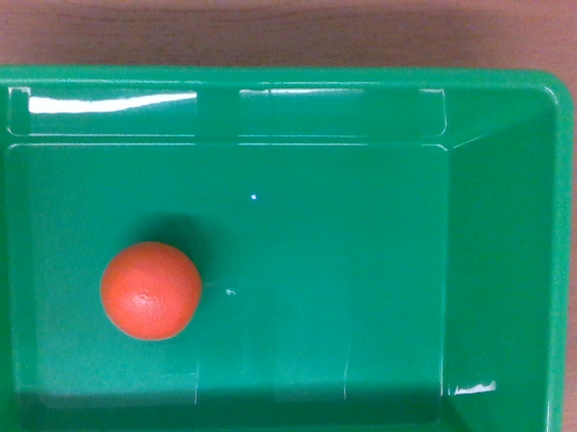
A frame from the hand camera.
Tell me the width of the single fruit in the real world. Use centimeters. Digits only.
7.0
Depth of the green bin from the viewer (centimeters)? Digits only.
44.1
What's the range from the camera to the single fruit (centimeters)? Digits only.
43.7
